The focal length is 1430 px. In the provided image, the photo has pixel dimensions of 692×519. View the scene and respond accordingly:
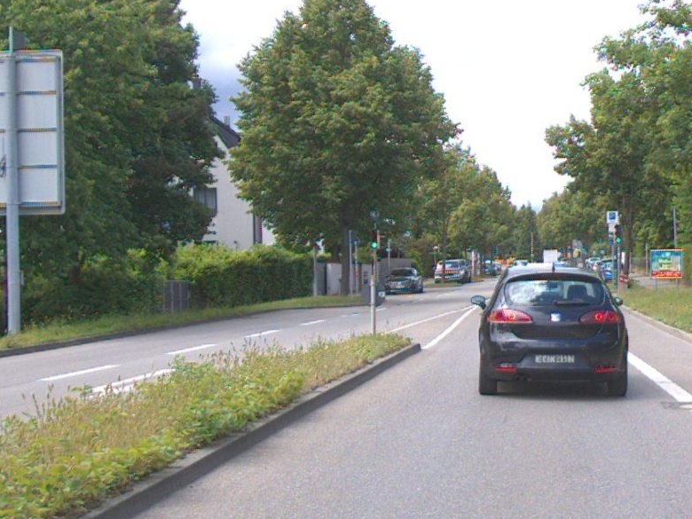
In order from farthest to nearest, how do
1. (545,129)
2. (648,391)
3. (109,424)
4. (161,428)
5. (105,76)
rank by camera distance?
(545,129)
(105,76)
(648,391)
(161,428)
(109,424)

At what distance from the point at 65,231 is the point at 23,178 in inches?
170

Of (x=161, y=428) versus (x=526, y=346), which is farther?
(x=526, y=346)

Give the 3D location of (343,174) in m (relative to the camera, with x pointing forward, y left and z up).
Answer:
(57.84, 0.06, 3.25)

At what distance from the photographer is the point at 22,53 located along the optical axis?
33.8 metres

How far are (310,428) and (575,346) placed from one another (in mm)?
3468

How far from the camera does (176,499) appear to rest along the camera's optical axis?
948 centimetres

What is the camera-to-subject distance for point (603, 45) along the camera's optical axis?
4458 centimetres

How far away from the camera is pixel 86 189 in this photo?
121 feet

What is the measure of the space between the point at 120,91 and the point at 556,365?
27.7m

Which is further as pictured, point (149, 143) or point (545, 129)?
point (545, 129)

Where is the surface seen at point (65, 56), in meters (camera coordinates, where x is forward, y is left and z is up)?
(33.58, 6.25, 4.36)

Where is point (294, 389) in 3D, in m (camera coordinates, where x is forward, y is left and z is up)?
(13.56, 0.47, -1.15)

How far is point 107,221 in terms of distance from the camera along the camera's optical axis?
4154cm

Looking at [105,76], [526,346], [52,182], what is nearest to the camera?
[526,346]

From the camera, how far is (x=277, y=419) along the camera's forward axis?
13.0 metres

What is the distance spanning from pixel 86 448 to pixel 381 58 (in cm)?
5178

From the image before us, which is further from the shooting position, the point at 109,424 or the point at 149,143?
the point at 149,143

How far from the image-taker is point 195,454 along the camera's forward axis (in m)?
10.6

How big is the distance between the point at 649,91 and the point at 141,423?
3401cm

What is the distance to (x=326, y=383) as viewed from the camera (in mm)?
16389

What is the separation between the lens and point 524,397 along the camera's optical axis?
16213 millimetres

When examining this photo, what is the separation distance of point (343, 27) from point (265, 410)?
159 ft
